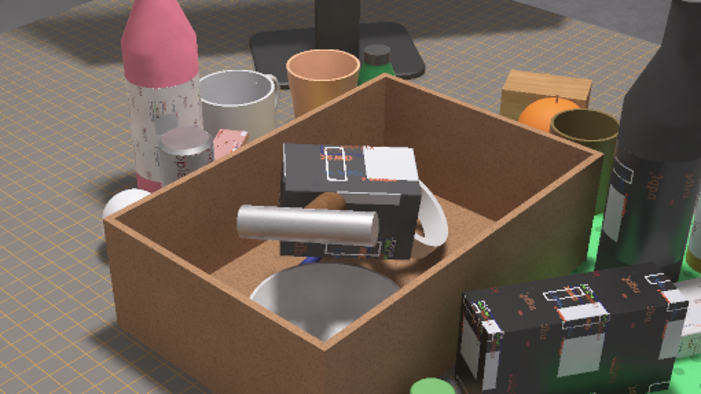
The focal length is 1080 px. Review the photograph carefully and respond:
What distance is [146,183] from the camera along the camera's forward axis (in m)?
1.135

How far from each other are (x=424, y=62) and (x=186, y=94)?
452 mm

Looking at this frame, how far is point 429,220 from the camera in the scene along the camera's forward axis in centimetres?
110.2

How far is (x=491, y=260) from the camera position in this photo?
926 millimetres

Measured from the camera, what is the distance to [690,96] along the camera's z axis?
0.926 m

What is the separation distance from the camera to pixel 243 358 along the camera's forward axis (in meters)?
0.857

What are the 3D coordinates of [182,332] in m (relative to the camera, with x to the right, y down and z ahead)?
(-0.143, 0.116, 0.908)

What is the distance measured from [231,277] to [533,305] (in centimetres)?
31.5

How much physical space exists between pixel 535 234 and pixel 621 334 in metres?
0.134

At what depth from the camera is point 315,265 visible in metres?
1.008

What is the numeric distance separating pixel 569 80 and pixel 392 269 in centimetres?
37.4

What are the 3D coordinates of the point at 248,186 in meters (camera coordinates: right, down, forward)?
(-0.099, -0.011, 1.046)

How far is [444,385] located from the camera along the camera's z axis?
87.5 centimetres

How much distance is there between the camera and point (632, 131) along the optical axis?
3.124 ft

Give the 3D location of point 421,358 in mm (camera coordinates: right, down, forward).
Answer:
(58, 134, 897)

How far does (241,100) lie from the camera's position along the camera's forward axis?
4.182 ft
